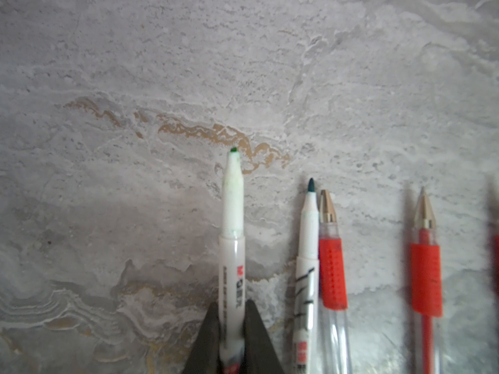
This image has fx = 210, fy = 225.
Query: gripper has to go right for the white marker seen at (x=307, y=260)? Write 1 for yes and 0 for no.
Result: 1
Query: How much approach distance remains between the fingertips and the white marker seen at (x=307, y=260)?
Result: 0.4 in
